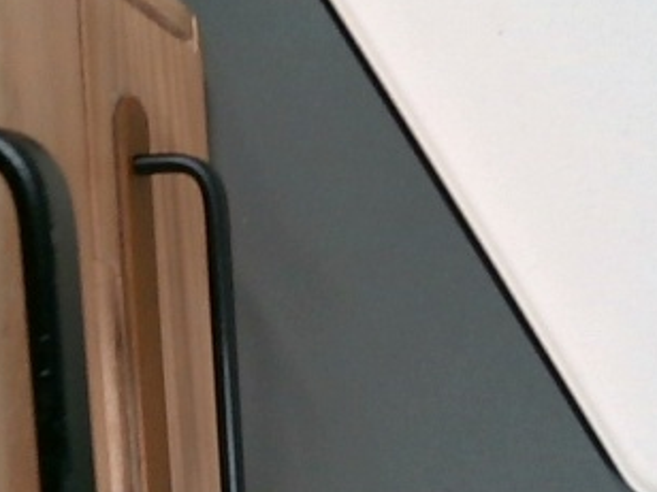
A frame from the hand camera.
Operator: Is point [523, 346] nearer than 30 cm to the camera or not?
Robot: no
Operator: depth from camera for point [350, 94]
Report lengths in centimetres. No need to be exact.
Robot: about 41 cm
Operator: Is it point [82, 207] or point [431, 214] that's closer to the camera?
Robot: point [82, 207]
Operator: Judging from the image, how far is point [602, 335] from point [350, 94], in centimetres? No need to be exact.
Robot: about 17 cm
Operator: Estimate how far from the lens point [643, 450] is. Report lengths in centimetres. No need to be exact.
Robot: about 41 cm
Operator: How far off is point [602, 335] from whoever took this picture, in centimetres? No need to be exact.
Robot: about 40 cm
